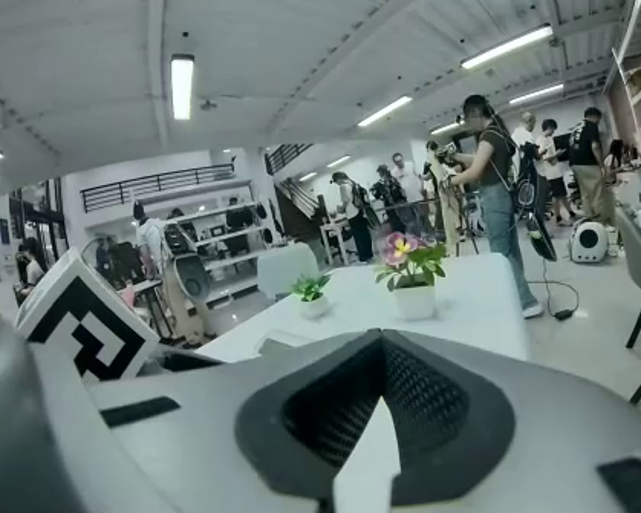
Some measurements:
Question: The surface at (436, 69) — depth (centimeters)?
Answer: approximately 265.4 centimeters

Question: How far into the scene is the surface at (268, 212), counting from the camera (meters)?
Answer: approximately 4.172 meters

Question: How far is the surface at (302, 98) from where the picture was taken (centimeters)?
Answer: approximately 308.3 centimeters

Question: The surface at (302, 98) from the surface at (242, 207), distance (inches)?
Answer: approximately 79.5 inches

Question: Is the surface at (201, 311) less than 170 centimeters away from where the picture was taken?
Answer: nope

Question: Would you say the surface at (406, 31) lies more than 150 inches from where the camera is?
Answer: nope

